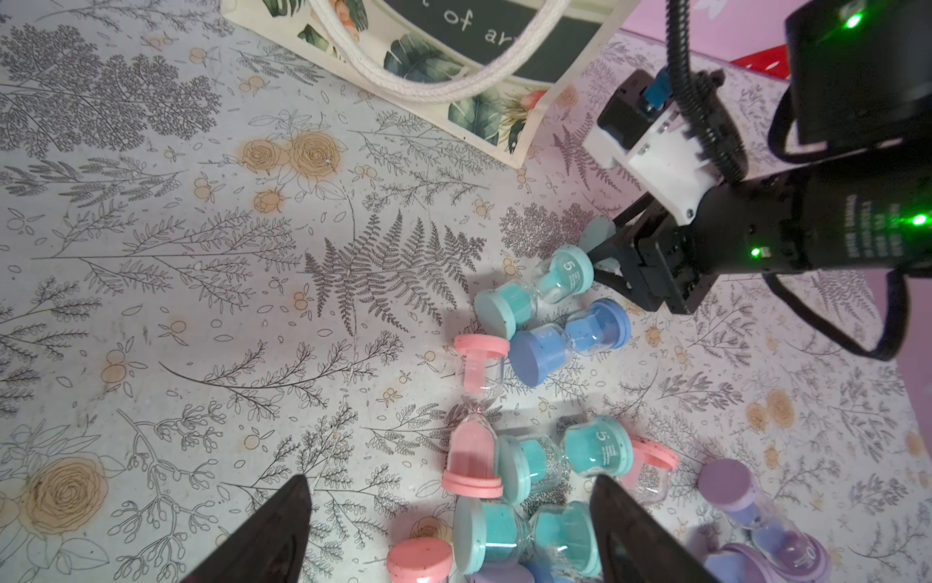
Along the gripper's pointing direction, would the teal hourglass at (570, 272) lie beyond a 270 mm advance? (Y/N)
N
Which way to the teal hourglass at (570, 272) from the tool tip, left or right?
Pretty sure it's right.
